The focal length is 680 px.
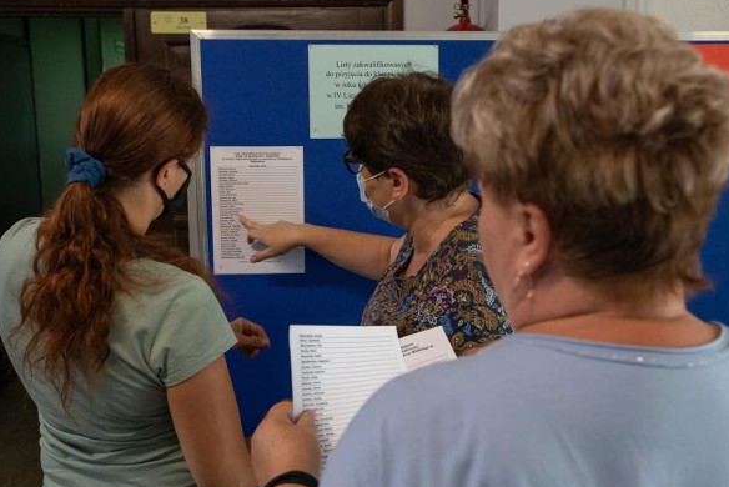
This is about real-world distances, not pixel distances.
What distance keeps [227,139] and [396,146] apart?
0.61 m

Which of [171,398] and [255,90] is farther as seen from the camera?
[255,90]

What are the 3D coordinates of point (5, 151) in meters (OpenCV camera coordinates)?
(-2.21, -0.56, 4.22)

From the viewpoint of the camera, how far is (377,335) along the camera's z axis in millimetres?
1047

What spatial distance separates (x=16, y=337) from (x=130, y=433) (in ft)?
0.75

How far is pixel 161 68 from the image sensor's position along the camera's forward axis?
111 cm

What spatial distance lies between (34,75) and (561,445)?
16.2 ft

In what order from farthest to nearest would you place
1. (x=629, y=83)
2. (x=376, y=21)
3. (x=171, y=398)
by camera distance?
(x=376, y=21) → (x=171, y=398) → (x=629, y=83)

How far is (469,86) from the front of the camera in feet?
1.93

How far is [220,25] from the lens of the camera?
10.1 feet

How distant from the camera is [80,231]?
1019 mm

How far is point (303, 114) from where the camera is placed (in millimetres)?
1721

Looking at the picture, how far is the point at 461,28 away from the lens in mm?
2474

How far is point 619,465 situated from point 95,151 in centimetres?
87

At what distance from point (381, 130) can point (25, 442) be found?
122 inches

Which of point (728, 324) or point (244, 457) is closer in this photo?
point (244, 457)

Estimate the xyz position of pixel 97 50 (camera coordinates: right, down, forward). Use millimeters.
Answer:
(-1972, -1427, 5070)

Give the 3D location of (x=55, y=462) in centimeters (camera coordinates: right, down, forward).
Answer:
(-52, 37, 114)

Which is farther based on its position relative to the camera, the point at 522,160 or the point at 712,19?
the point at 712,19

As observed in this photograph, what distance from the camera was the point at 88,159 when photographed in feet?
3.41

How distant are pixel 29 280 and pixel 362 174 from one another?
24.6 inches

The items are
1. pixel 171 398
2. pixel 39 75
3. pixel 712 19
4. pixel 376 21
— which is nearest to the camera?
pixel 171 398

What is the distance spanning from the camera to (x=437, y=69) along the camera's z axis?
173cm
